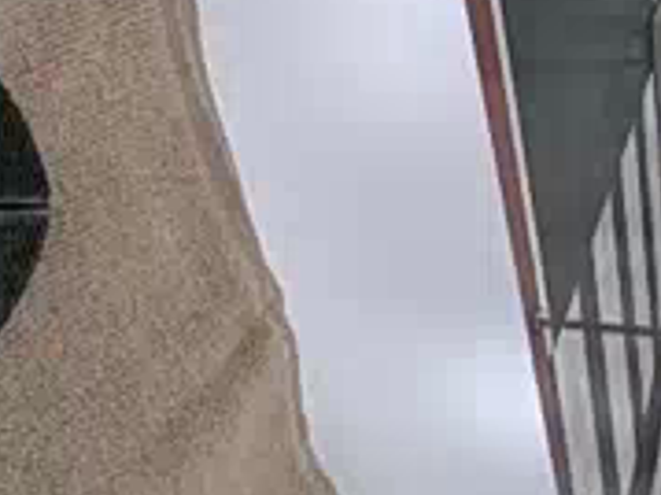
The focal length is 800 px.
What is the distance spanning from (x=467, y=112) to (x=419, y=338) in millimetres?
143

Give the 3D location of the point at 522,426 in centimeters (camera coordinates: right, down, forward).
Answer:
(14.4, 13.4, 61.1)

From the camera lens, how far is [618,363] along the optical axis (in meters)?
5.100

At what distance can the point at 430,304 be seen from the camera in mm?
456

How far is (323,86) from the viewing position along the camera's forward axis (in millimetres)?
346

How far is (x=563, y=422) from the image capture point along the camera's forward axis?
13.239ft

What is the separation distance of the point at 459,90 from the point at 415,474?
0.222 m

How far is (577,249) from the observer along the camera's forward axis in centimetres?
427.0

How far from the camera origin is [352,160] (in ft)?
1.217

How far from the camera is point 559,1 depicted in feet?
12.803

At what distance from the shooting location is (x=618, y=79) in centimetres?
508.9

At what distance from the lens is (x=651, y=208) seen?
19.740 feet

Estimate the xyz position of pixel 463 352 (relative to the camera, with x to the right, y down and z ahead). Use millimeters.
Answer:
(81, 64, 499)

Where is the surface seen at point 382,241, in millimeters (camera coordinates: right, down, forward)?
(25, -3, 402)

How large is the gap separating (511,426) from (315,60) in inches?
13.91

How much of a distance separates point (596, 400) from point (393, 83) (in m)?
4.583

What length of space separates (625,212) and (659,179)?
1181 millimetres
